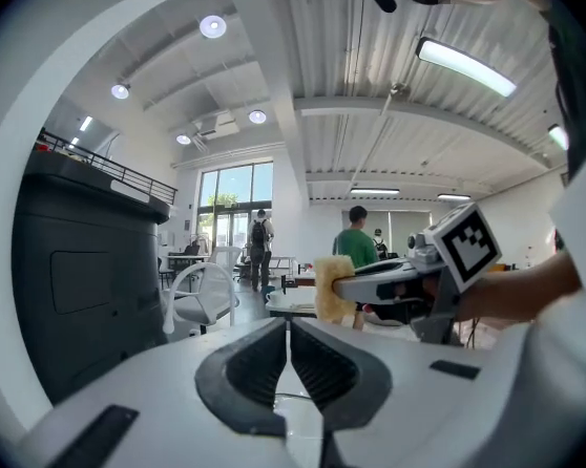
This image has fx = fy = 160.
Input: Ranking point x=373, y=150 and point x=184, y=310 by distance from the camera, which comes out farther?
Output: point x=373, y=150
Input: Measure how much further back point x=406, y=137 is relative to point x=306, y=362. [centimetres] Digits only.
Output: 187
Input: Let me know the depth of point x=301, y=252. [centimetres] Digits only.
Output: 475
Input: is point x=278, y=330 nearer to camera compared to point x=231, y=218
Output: yes
